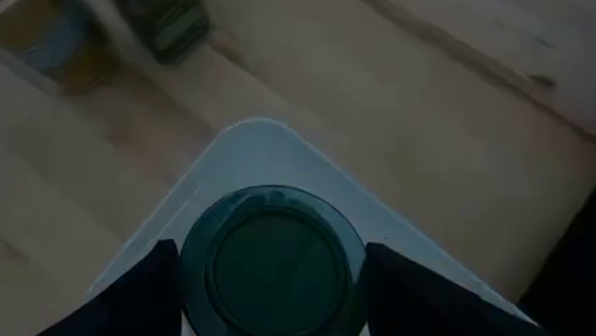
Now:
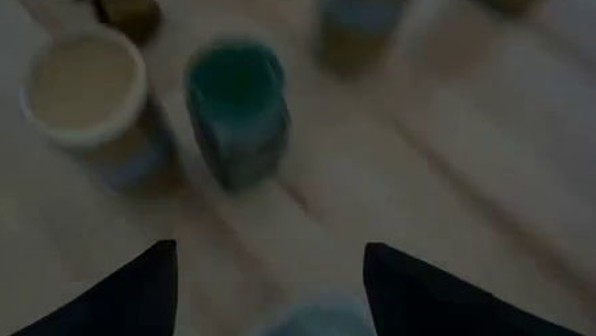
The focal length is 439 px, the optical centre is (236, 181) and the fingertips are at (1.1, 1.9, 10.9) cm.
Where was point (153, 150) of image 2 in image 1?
[67, 25]
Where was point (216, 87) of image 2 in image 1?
out of view
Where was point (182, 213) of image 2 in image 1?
[131, 99]
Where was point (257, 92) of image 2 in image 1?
out of view
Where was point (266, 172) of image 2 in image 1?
[196, 37]
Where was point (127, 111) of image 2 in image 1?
out of view
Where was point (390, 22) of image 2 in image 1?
out of view
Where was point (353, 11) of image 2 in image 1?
out of view
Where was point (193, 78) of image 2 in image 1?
out of view
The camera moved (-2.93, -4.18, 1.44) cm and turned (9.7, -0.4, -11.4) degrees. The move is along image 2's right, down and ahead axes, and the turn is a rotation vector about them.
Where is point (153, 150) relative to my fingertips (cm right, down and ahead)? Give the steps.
Same point in image 1: (67, 25)
Lens distortion: small
Corrected for the turn = (67, 25) rotated by (-9.7, 0.4, 11.4) degrees = (104, 77)
Disparity in y = 77 - 150 = -73 px
Pixels from centre = 77 - 181 = -104 px
Depth = (focal length · move down - pixels from centre · move ahead) / disparity = (439 · (-4.18) - (-104) · 1.44) / (-73) = (-1835.02 - (-149.76)) / (-73) = -1685.26 / (-73) = 23.1 cm
Right of the camera = (x - centre x) · depth / focal length = (153 - 236) · 23.1 / 439 = -4.4 cm
Down from the camera = (y - centre y) · depth / focal length = (150 - 181) · 23.1 / 439 = -1.6 cm
Offset = (right, down, depth) - fingertips = (-4.4, -1.6, 23.1) - (1.1, 1.9, 10.9) = (-5.5, -3.5, 12.2) cm
If I closed now, would that point be between the fingertips? no
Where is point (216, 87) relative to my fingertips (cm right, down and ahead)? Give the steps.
Same point in image 1: out of view, so can't triangulate
Depth ≈ 19.2 cm
Right of the camera = (x - centre x) · depth / focal length = (216 - 236) · 19.2 / 439 = -0.9 cm
Down from the camera = (y - centre y) · depth / focal length = (87 - 181) · 19.2 / 439 = -4.1 cm
Offset = (right, down, depth) - fingertips = (-0.9, -4.1, 19.2) - (1.1, 1.9, 10.9) = (-2.0, -6.0, 8.3) cm
If I closed now, would that point be between the fingertips? no
